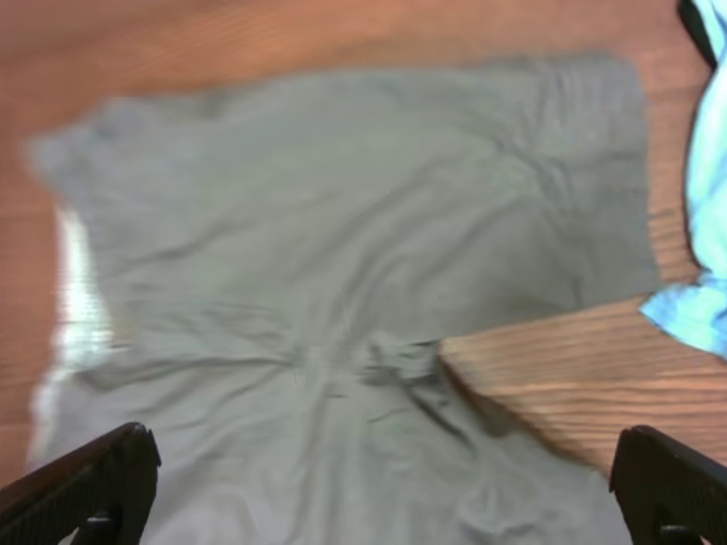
lens-to-point at column 570, row 510 distance (centimeters) = 36.6
farther of the point at column 461, row 259 and the point at column 68, row 114 = point at column 68, row 114
lens-to-point at column 568, row 200 distance (centimeters) = 37.0
lens-to-point at column 476, row 470 distance (centimeters) = 38.6
